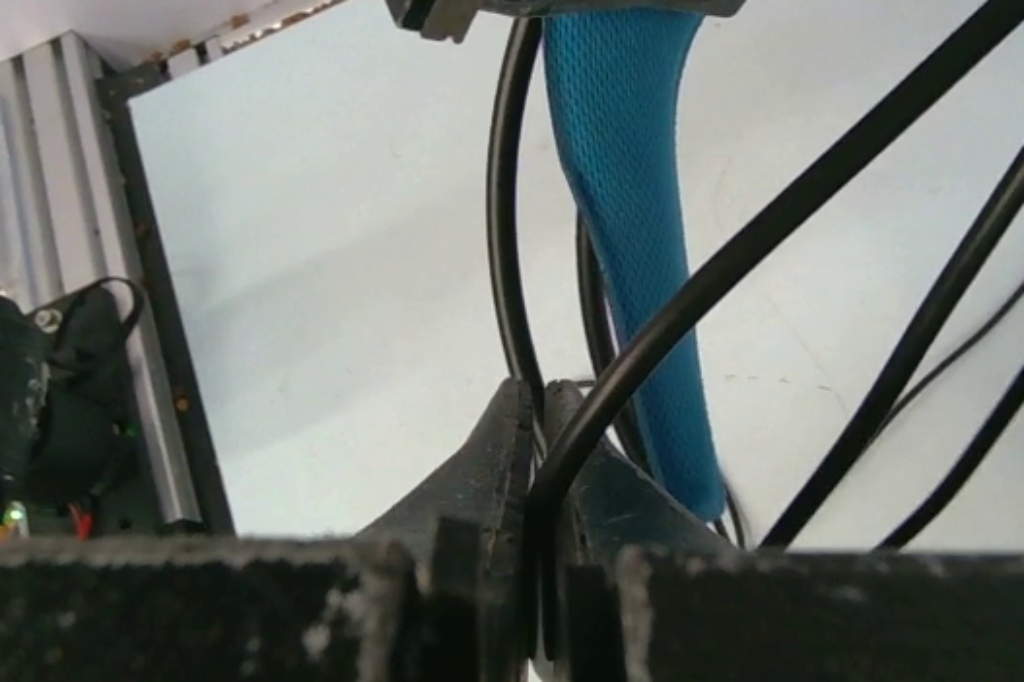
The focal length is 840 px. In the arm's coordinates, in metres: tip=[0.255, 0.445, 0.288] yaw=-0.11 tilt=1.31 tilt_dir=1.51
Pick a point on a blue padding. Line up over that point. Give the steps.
Blue padding: at (616, 53)
Spot straight below the gripper: (640, 568)
Error right in the picture: about 0.018 m, ignoring height (the point only appears left of the landing spot because of the viewpoint)
Error up in the picture: about 0.063 m
Picture right, in the arm's axes = (cos(yaw), sin(yaw)) = (cos(-0.11), sin(-0.11)) = (0.994, -0.110)
Picture up, in the arm's axes = (-sin(yaw), cos(yaw)) = (0.110, 0.994)
Move = error right * picture right + error up * picture up = 0.018 * (0.994, -0.110) + 0.063 * (0.110, 0.994) = (0.025, 0.061) m
Target = tip + move = (0.255, 0.445) + (0.025, 0.061) = (0.280, 0.506) m
Length of the move = sqrt(0.025^2 + 0.061^2) = 0.066 m
Already lined up (within 0.02 m)? 0.066 >= 0.02, so no
